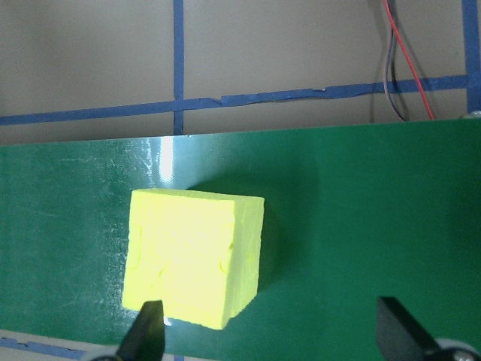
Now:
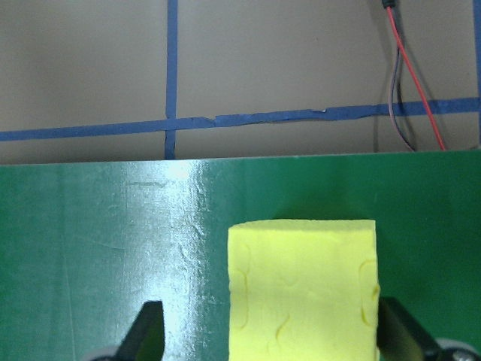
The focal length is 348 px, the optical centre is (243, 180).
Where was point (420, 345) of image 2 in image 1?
on the gripper
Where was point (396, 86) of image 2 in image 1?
[390, 65]
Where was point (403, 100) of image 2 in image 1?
[397, 78]
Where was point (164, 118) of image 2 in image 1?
[173, 99]
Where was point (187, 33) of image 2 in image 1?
[194, 18]
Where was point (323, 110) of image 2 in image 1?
[323, 89]
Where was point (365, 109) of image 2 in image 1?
[362, 87]
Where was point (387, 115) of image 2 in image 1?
[382, 92]
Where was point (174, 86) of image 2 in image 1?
[182, 69]
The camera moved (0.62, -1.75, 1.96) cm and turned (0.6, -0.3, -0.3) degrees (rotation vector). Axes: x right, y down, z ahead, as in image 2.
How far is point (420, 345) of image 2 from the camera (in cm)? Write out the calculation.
Same point in image 1: it moves with the camera, so can't triangulate
Estimated depth ≈ 10.9 cm
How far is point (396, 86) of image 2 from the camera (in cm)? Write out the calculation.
Same point in image 1: (390, 65)
Lens distortion: small
Without the rotation = (390, 65) rotated by (-0.6, 0.3, 0.3) degrees = (392, 70)
Parallax in y = 70 − 86 = -16 px
Pixels from centre = 70 − 180 = -110 px
Depth = (focal length × move down − pixels from centre × move ahead) / parallax = (348 × (-1.75) − (-110) × 1.96) / (-16) = (-609 − (-215.6)) / (-16) = -393.4 / (-16) = 24.6 cm
